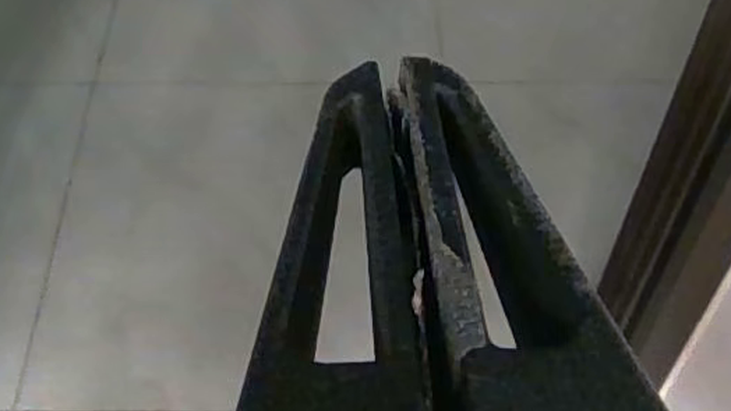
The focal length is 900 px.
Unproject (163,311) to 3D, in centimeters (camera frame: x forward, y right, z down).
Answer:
(120.1, -27.2, 14.0)

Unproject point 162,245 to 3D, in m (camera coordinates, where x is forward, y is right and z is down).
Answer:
(1.261, -0.289, 0.056)

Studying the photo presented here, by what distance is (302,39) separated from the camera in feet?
4.984

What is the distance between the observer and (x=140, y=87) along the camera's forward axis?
1.443 meters

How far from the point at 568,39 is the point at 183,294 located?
0.787m

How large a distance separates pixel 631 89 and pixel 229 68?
0.661 m

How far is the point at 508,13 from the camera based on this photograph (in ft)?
5.180

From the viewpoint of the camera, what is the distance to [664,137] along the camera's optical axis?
67.1 cm

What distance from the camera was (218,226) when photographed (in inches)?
50.64

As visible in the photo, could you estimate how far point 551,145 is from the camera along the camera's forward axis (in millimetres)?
1393

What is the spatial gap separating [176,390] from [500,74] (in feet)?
2.399

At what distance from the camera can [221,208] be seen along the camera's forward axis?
4.275 feet

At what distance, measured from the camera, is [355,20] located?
1.553 meters

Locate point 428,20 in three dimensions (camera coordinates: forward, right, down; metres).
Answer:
(1.558, 0.108, -0.327)

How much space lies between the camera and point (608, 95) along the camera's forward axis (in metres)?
1.457

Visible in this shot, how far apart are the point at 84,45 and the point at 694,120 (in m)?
1.143

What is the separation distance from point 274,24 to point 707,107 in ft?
3.422

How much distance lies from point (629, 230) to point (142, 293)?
0.705 metres
